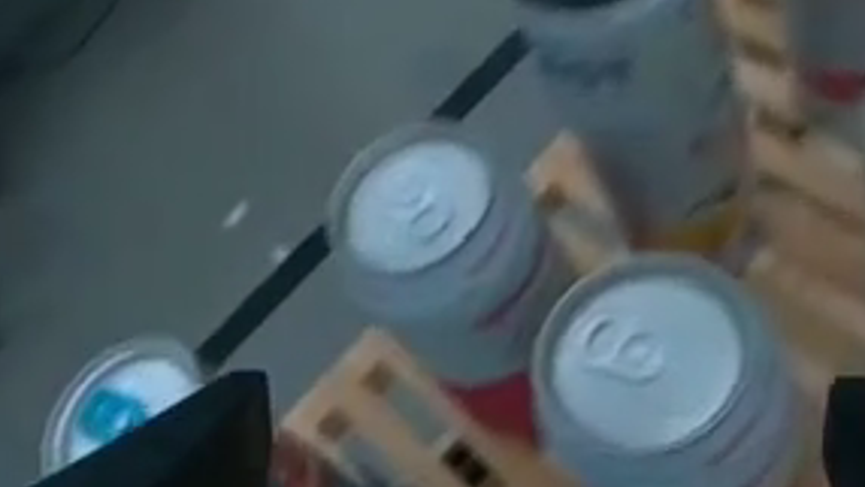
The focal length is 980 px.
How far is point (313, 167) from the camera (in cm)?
202.6
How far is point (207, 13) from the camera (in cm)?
246.3
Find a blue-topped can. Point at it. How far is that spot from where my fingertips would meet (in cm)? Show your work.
Where the fingertips would meet: pixel (569, 432), depth ≈ 11.0 cm
Blue-topped can: pixel (140, 376), depth ≈ 28.4 cm
Forward = object depth - fingertip depth = 28.4 - 11.0 = 17.4 cm
Right of the fingertips ≈ -10.8 cm
Down from the fingertips ≈ 1.5 cm
Distance = √(forward² + right² + down²) = √(17.4² + (-10.8)² + 1.5²) = 20.5 cm
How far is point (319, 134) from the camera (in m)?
2.074
